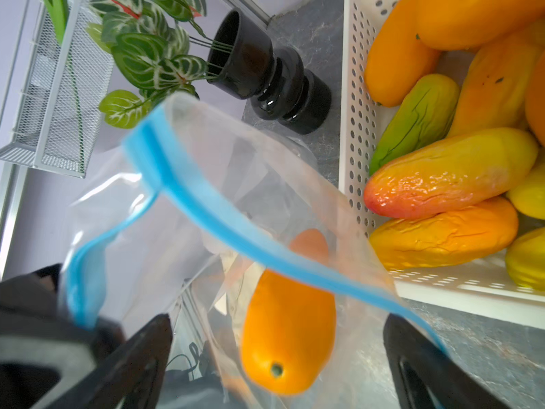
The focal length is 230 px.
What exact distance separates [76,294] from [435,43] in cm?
29.4

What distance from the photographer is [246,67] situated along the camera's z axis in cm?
28.7

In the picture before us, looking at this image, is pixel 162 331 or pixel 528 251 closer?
pixel 162 331

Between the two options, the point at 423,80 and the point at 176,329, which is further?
the point at 176,329

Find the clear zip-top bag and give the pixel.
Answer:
(300,198)

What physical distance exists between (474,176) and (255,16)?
1.992 feet

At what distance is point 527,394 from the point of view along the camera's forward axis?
176 millimetres

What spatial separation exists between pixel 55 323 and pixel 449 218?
24.8cm

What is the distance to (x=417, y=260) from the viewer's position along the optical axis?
0.679 ft

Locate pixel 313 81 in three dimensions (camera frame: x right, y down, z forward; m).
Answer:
(0.065, -0.178, 0.352)

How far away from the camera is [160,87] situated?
0.797ft

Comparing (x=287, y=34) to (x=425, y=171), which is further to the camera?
(x=287, y=34)

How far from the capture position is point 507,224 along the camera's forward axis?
16.7 cm

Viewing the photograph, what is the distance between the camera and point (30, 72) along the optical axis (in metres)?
0.41

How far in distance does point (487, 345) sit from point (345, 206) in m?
0.16

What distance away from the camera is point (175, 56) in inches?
9.46

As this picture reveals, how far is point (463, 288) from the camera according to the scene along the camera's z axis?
0.529 ft

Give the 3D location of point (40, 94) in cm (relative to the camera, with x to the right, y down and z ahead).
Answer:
(-42.8, -18.9, 42.2)
